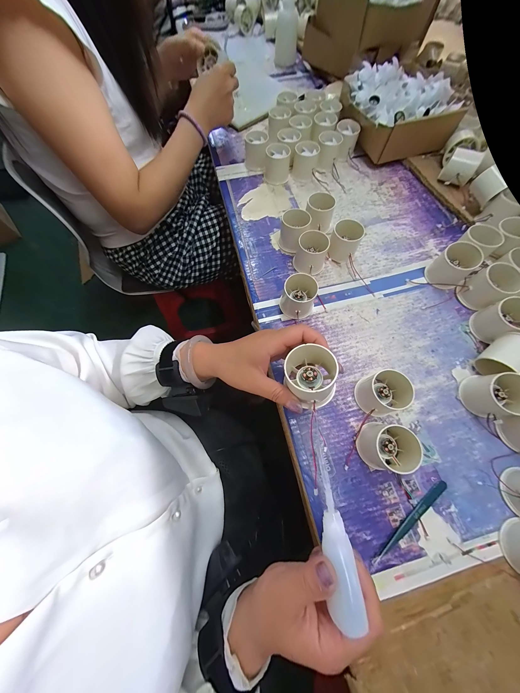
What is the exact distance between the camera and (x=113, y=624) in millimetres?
153

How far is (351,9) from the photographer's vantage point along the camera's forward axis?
48.0 centimetres

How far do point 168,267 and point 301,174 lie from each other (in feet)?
1.262

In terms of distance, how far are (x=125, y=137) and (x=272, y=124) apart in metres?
0.324

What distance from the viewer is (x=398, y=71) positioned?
481mm

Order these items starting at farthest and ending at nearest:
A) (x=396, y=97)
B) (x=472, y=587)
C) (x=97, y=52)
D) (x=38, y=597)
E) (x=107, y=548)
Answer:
(x=396, y=97) > (x=97, y=52) > (x=472, y=587) > (x=107, y=548) > (x=38, y=597)

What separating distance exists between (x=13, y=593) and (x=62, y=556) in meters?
0.024

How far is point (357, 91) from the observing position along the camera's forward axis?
477 millimetres

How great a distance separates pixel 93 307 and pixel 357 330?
1507 millimetres

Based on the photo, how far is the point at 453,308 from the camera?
0.356 metres

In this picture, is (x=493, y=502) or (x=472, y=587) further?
(x=493, y=502)

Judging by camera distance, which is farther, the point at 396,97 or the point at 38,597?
the point at 396,97

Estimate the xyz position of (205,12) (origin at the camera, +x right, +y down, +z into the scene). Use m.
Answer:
(-0.212, -1.302, 0.856)

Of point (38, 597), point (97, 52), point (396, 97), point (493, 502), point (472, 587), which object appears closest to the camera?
point (38, 597)

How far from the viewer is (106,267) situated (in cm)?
68.5

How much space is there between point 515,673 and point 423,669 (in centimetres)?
9.0

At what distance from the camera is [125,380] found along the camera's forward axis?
11.39 inches

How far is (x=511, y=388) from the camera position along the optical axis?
0.288 metres

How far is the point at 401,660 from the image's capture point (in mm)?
219

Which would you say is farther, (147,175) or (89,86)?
(147,175)

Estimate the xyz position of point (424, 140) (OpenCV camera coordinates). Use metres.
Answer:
(0.356, -0.444, 0.474)

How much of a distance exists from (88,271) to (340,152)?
3.557 ft

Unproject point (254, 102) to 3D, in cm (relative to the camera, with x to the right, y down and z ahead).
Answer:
(-1.4, -68.1, 61.4)
